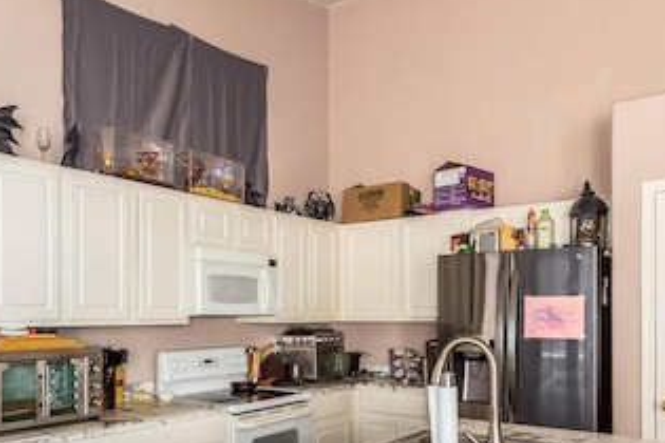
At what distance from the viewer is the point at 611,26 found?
14.1ft

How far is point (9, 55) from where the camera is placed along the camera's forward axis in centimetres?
334

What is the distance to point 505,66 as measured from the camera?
185 inches

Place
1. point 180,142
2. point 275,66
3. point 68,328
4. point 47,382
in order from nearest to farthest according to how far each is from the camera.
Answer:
point 47,382
point 68,328
point 180,142
point 275,66

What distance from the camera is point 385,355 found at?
16.2 feet

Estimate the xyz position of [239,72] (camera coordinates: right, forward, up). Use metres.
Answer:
(-0.66, 4.70, 1.02)

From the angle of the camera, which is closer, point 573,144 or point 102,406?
point 102,406

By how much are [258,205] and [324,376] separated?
1.29 meters

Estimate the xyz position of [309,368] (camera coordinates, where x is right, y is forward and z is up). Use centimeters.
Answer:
(-17, 456, -104)

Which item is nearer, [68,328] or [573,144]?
[68,328]

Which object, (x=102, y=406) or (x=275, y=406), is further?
(x=275, y=406)

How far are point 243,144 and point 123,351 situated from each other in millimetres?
1768

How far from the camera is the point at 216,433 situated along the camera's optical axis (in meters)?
3.33

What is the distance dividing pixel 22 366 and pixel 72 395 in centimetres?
30

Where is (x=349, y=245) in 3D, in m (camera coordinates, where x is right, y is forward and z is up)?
(0.11, 4.93, -0.19)

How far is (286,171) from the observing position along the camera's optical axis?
16.6 ft

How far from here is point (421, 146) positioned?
5006mm

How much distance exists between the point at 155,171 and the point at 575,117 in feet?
8.52

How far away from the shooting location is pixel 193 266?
3731 mm

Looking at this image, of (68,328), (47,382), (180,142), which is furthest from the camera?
(180,142)

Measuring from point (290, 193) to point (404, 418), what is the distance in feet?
6.12

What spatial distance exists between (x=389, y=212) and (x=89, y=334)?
2253mm

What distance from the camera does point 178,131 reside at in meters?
4.18
